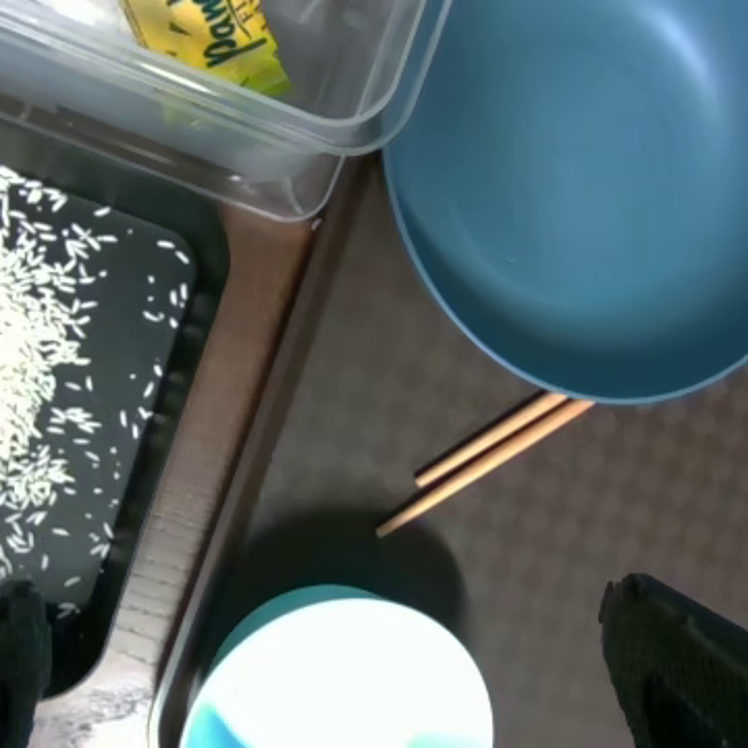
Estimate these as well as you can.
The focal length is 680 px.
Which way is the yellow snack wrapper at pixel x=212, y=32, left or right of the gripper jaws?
To line up with the yellow snack wrapper at pixel x=212, y=32, the gripper must shift left.
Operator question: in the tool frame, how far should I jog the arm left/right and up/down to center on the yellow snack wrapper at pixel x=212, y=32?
Aligning the claw with the yellow snack wrapper at pixel x=212, y=32 in the gripper's frame takes 3.8 centimeters left and 7.7 centimeters up.
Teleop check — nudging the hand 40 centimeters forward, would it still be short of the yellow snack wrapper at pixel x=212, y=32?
No
